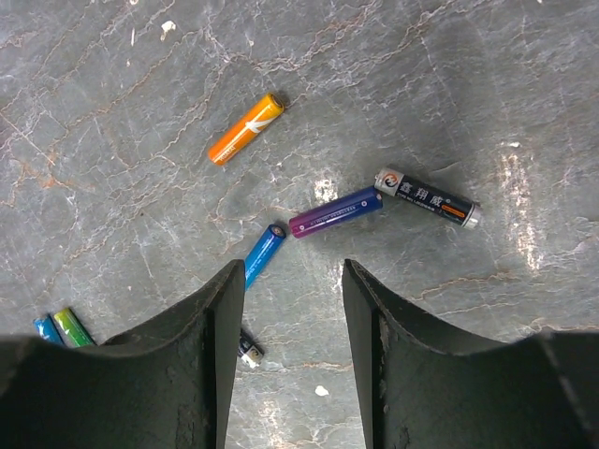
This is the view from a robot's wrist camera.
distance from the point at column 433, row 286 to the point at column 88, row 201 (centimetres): 20.8
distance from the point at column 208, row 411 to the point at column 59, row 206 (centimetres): 21.2
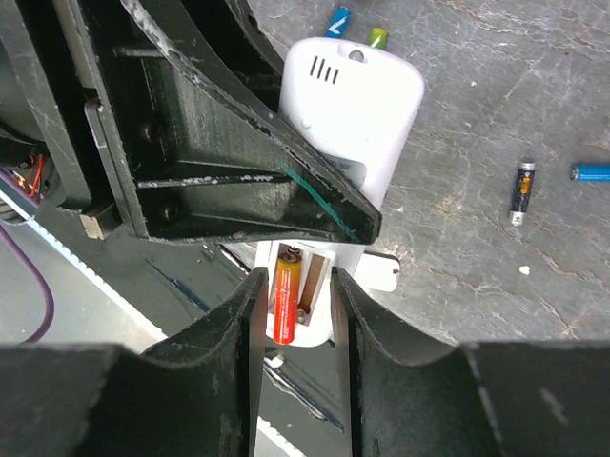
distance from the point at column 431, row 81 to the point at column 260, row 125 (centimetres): 18.6
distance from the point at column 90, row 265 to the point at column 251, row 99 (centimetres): 33.2
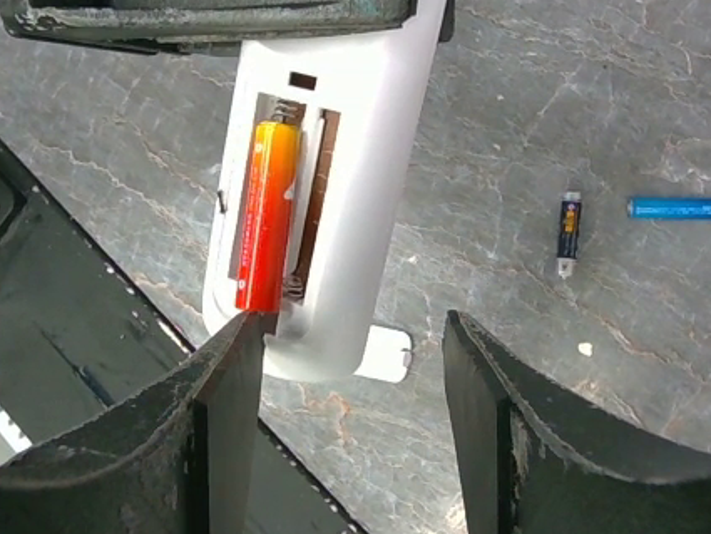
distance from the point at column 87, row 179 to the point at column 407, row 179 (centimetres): 20.0
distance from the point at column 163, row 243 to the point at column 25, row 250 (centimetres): 9.6
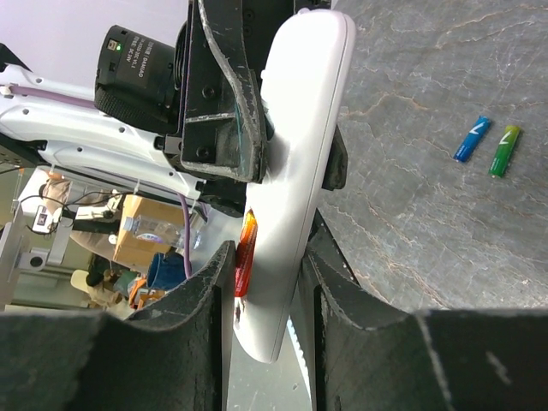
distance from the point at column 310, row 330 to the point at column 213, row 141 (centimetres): 10.7
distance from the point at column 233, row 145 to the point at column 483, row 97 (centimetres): 27.9
